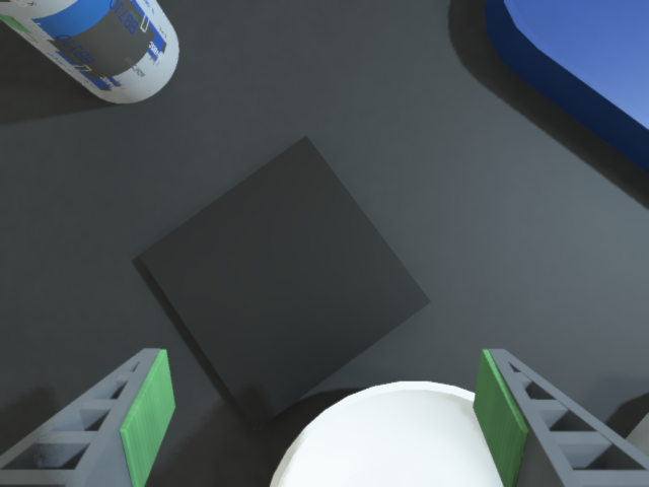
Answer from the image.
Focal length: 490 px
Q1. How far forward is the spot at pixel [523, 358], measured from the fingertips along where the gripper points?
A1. 3 inches

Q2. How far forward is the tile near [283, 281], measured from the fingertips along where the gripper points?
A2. 4 inches

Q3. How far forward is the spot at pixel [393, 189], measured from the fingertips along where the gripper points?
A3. 5 inches

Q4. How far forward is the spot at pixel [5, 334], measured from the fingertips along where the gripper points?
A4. 4 inches

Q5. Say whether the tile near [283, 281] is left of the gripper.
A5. Yep

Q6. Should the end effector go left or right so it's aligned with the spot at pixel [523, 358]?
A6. Right

